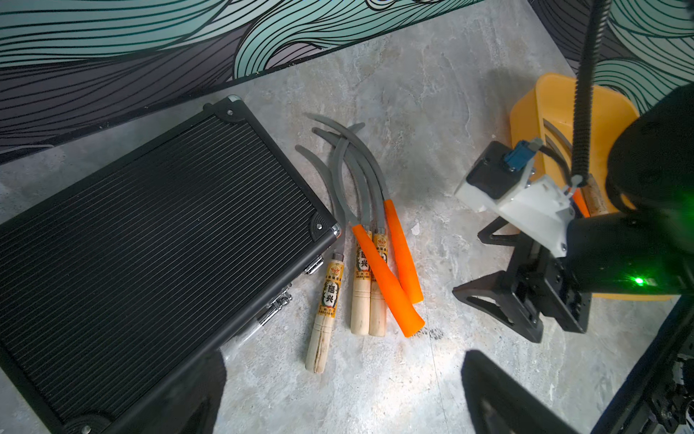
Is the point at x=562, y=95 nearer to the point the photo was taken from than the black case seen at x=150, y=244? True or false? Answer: false
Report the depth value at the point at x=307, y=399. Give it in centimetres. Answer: I'd estimate 29.9 centimetres.
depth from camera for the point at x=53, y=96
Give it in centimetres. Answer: Approximately 27.0 centimetres.
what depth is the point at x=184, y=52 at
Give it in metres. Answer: The point at x=184, y=52 sits about 0.308 metres away.
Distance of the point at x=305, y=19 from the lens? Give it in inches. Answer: Maybe 14.4 inches.
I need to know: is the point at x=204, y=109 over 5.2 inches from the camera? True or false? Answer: true
